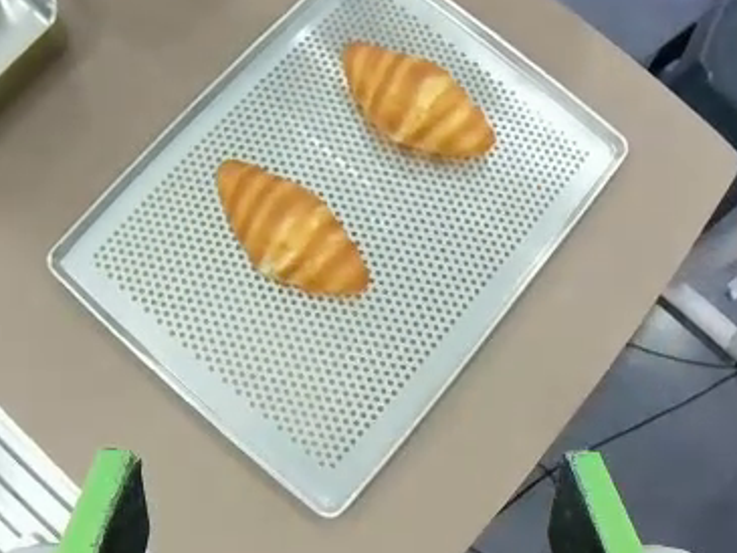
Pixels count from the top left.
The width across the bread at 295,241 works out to 70mm.
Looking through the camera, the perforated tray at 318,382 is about 558mm away.
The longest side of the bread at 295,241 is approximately 129mm.
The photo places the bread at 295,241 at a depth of 537mm.
